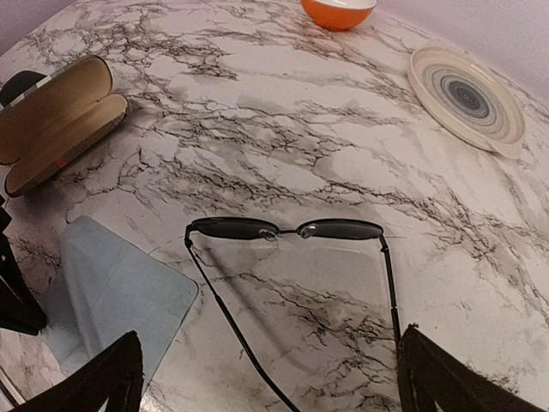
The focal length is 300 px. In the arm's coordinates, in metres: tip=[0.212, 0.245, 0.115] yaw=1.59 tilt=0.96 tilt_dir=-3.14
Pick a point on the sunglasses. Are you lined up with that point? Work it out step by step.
Sunglasses: pixel (335, 229)
Where the gripper would land if it went straight down: (265, 353)
Error right in the picture: about 0.048 m
Error up in the picture: about 0.081 m
Picture right, in the arm's axes = (cos(yaw), sin(yaw)) = (cos(1.59), sin(1.59)) = (-0.019, 1.000)
Picture up, in the arm's axes = (-sin(yaw), cos(yaw)) = (-1.000, -0.019)
Move = error right * picture right + error up * picture up = 0.048 * (-0.019, 1.000) + 0.081 * (-1.000, -0.019) = (-0.082, 0.046) m
Target = tip + move = (0.212, 0.245) + (-0.082, 0.046) = (0.130, 0.291) m
Length of the move = sqrt((-0.082)^2 + 0.046^2) = 0.094 m
Lined up (within 0.02 m)? 0.094 >= 0.02, so no
